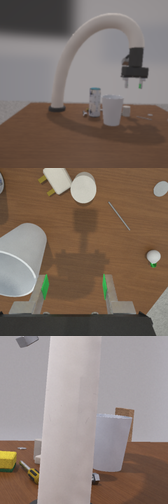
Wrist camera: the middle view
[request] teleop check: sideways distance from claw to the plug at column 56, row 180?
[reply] left 3.2 cm
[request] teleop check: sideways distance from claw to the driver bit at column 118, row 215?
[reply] right 7.2 cm
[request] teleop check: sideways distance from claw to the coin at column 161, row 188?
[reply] right 13.4 cm
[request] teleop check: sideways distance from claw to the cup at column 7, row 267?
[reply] left 12.9 cm
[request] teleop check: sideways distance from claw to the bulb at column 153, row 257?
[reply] right 14.8 cm
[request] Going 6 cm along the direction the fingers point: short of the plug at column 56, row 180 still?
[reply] yes
